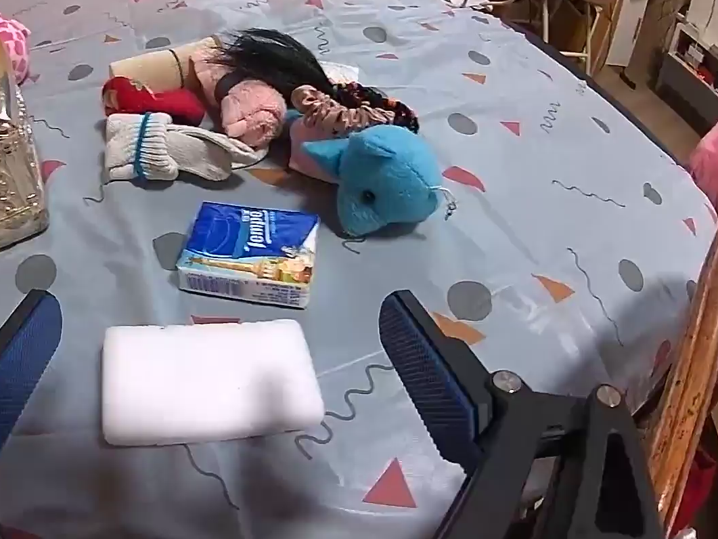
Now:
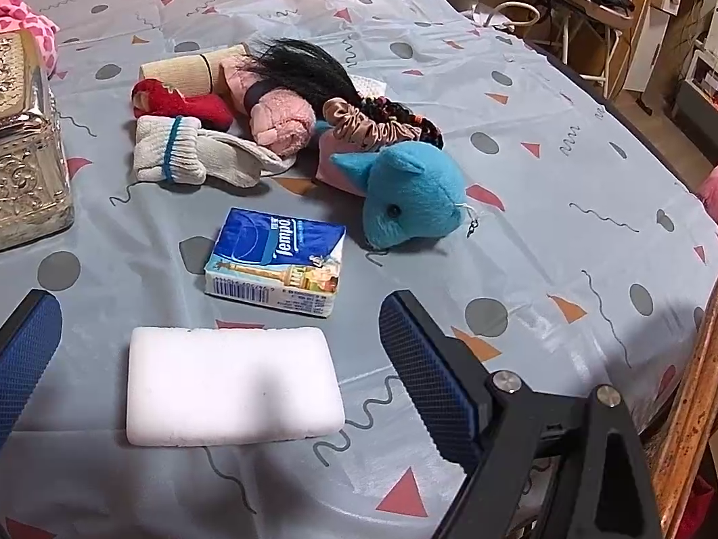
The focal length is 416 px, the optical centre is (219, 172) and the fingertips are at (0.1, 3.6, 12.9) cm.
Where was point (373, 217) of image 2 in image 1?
[347, 204]
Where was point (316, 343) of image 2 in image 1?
[292, 335]
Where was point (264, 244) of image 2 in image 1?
[235, 237]
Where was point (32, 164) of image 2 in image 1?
[2, 169]
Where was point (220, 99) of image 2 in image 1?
[192, 94]
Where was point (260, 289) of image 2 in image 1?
[234, 283]
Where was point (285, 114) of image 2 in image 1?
[254, 105]
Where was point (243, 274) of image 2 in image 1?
[215, 268]
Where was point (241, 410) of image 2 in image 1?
[218, 405]
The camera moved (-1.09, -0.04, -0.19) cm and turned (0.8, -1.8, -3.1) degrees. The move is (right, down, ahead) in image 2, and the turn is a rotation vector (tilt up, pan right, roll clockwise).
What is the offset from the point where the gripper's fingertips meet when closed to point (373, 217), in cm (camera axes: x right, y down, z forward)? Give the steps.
In image 1: (347, 204)
Lens distortion: too large to triangulate
Estimated depth ≈ 24.6 cm
Right of the camera ≈ 9.6 cm
Down from the camera ≈ 2.8 cm
From the fingertips = (right, down, depth) - fingertips = (9.6, 2.8, 24.6) - (0.1, 3.6, 12.9) = (9.5, -0.8, 11.7) cm
Would the fingertips close on that exact spot? no
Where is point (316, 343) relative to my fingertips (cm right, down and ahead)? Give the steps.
In image 1: (292, 335)
Lens distortion: too large to triangulate
Estimated depth ≈ 18.8 cm
Right of the camera ≈ 4.7 cm
Down from the camera ≈ 8.4 cm
From the fingertips = (right, down, depth) - fingertips = (4.7, 8.4, 18.8) - (0.1, 3.6, 12.9) = (4.6, 4.8, 5.9) cm
Would the fingertips close on that exact spot? no
